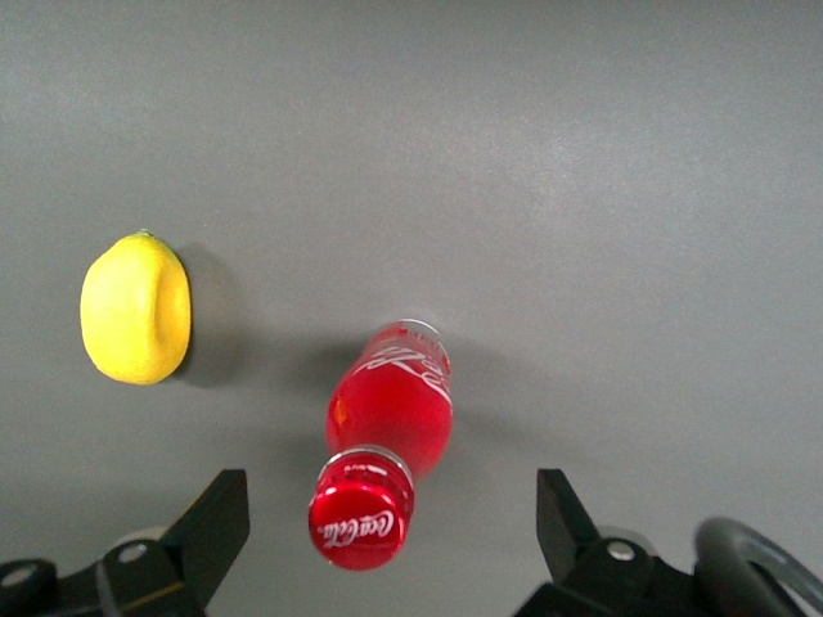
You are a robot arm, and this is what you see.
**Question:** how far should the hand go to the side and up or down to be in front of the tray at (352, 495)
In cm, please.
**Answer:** can't see any tray

